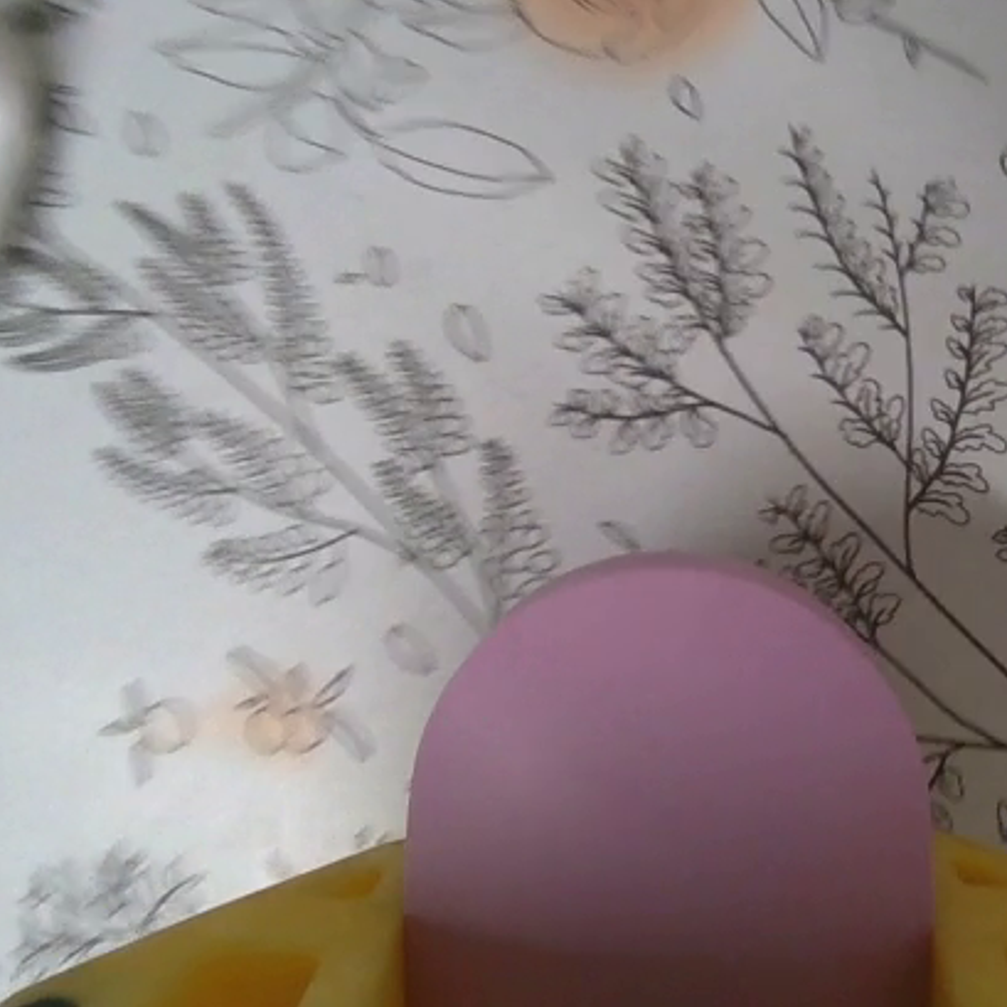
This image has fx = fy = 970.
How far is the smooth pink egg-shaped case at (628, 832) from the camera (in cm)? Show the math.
True size ≈ 3.8 cm
Edges: (409, 832), (929, 832)
Size in pixels = 929 − 409 = 520 px
Depth = focal length × true size ÷ size in pixels = 970 × 3.8 ÷ 520 = 7.1 cm
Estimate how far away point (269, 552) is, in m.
0.112
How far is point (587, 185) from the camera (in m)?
0.111
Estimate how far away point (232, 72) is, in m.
0.116
